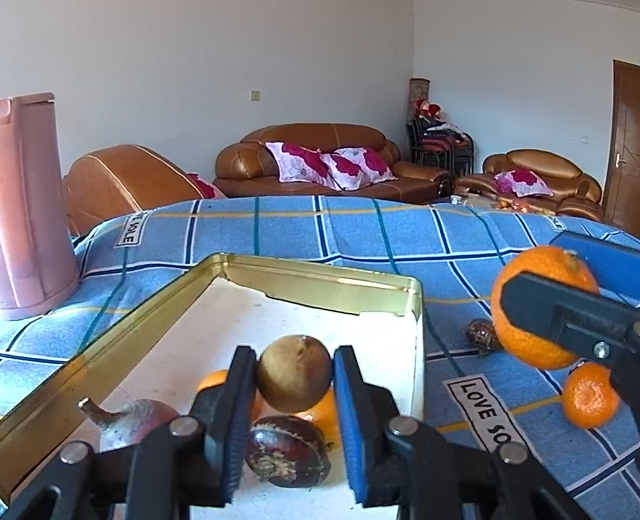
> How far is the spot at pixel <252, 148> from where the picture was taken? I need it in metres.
2.555 m or so.
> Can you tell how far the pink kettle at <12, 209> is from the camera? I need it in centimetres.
21.7 cm or so.
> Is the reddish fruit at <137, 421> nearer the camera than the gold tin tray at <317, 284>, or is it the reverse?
That would be the reddish fruit.
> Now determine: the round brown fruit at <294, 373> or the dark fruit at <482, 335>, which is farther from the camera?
The dark fruit is the more distant one.
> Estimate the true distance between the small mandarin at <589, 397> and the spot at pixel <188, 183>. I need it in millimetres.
Roughly 1295 mm in a straight line.
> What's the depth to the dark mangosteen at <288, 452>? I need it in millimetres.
I'd estimate 150 mm.
